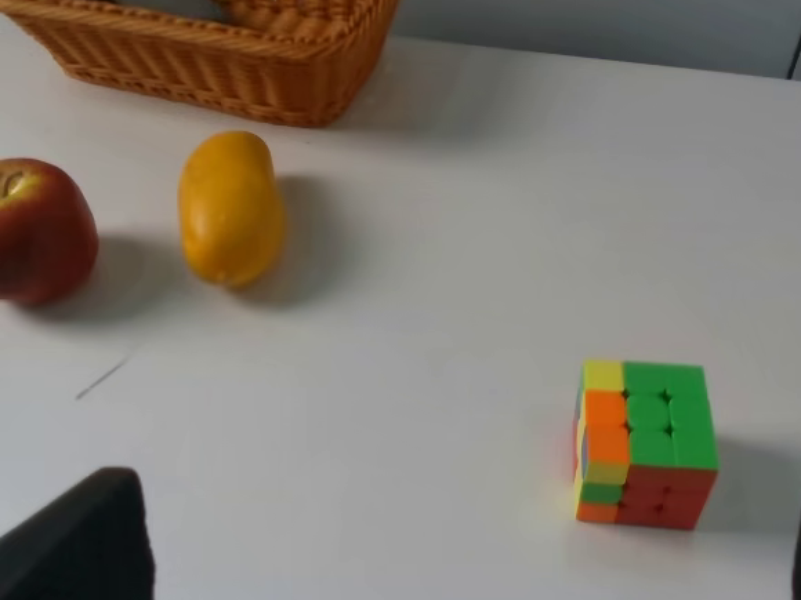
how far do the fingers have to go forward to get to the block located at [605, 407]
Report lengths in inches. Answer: Around 7.3 in
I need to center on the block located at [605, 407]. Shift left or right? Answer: Right
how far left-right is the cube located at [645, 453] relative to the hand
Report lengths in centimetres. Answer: 7.9 cm right
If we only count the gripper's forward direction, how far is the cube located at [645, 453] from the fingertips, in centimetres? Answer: Around 17.0 cm
